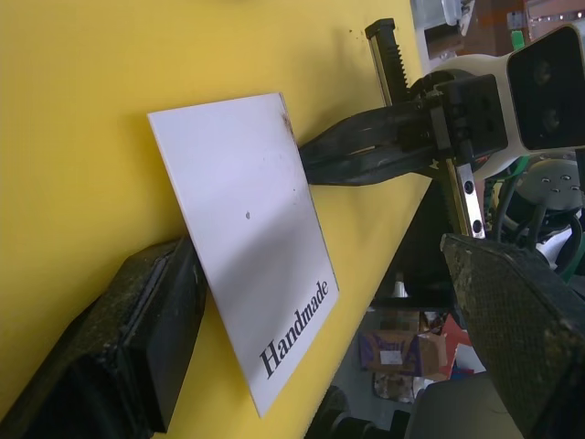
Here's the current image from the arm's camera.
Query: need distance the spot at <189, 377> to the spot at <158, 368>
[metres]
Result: approximately 0.025 m
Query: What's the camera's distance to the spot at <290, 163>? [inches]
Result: approximately 4.7 in
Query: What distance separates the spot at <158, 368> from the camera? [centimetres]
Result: approximately 6.2 cm
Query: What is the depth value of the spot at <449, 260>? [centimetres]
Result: approximately 9.8 cm
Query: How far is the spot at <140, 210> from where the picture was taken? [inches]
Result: approximately 3.1 in
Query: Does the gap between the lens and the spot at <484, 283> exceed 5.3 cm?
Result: yes
